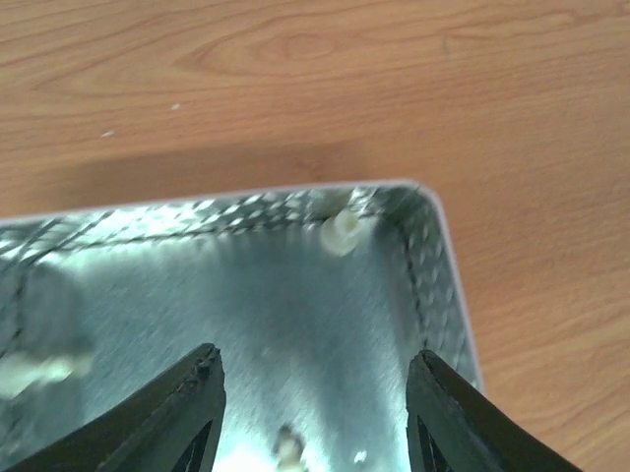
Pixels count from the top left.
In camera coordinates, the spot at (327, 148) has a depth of 20 cm.
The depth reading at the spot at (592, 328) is 19 cm.
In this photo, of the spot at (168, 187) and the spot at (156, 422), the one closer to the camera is the spot at (156, 422).
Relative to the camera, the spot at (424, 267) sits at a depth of 16 cm.
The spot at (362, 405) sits 17 cm from the camera.
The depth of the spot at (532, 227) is 20 cm.
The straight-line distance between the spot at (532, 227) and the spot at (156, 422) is 19 cm.
